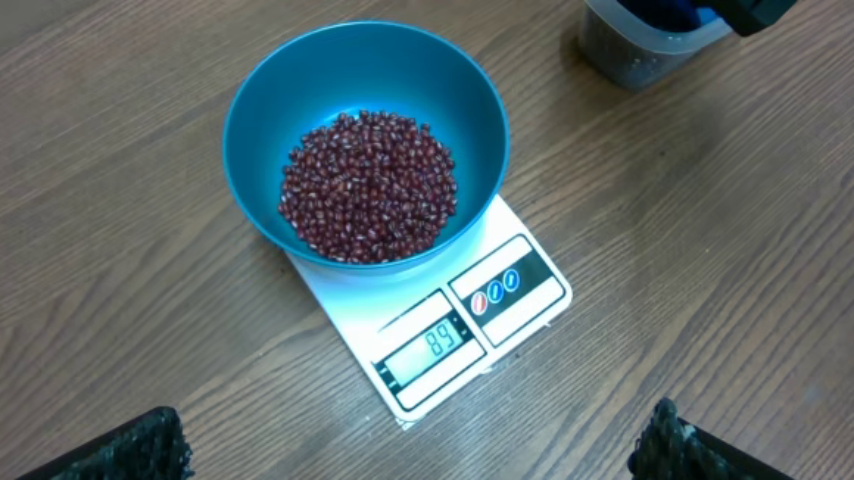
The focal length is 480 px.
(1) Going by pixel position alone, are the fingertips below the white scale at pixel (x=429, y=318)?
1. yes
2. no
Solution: 1. yes
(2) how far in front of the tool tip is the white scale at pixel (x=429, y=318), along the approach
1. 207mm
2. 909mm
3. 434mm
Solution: 1. 207mm
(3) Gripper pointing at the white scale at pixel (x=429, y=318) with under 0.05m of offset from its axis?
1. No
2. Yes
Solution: 1. No
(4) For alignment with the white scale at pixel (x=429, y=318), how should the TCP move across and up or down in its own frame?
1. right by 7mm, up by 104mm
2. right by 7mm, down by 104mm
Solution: 2. right by 7mm, down by 104mm
